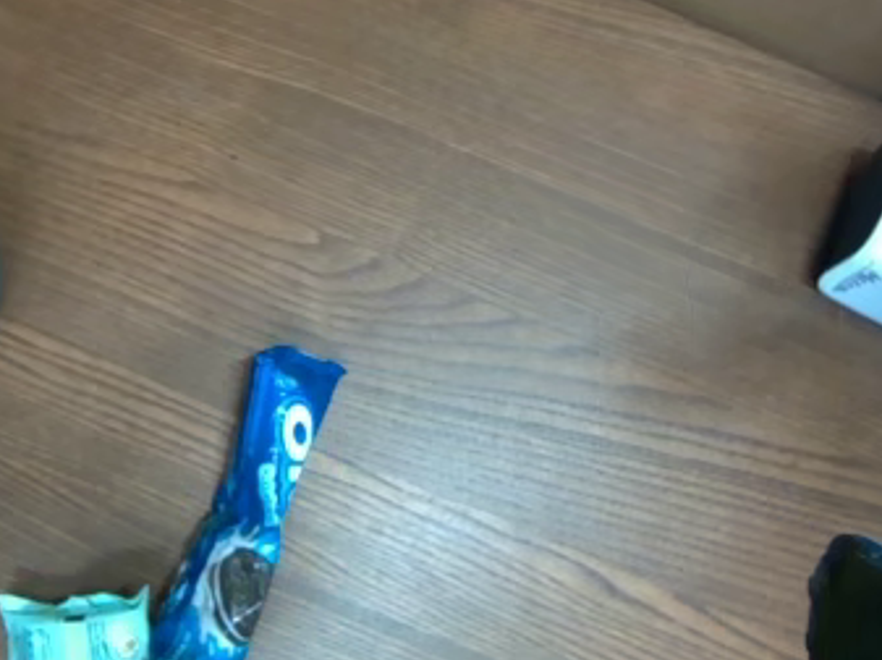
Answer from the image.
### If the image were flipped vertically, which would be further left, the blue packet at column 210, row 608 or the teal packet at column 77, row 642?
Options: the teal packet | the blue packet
the teal packet

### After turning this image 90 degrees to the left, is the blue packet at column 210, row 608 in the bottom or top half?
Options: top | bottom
bottom

